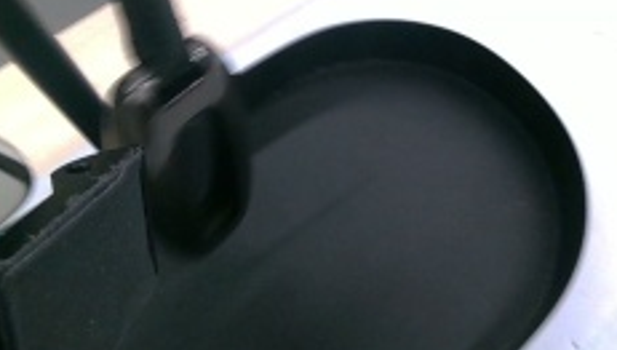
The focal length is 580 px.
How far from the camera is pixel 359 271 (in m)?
0.240

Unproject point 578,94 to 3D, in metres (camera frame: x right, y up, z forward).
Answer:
(0.127, 0.038, 0.263)

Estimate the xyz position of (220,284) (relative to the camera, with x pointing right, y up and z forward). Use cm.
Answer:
(-3.5, -4.4, 24.2)

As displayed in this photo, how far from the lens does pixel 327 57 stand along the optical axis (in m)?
0.269

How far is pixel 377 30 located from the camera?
0.258 meters

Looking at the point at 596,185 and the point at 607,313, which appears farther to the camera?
the point at 596,185

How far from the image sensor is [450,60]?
262mm

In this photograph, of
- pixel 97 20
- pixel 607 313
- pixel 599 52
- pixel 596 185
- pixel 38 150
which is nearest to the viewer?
pixel 607 313

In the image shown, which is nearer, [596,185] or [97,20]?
[596,185]

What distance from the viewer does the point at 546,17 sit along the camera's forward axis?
0.923 feet

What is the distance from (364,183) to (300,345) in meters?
0.073

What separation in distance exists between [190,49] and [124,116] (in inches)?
0.93

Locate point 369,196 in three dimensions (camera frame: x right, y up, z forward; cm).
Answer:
(2.7, -0.9, 25.2)

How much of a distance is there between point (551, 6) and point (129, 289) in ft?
0.873

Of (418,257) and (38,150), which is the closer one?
(418,257)

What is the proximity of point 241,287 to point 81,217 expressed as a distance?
0.169 meters

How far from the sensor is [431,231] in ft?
0.799

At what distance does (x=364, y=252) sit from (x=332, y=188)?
32mm

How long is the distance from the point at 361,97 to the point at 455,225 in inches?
2.91

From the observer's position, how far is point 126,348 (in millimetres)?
235

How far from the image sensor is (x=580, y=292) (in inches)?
9.01

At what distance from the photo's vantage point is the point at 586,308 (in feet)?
0.743

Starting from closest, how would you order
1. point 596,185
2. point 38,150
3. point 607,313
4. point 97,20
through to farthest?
point 607,313 → point 596,185 → point 38,150 → point 97,20
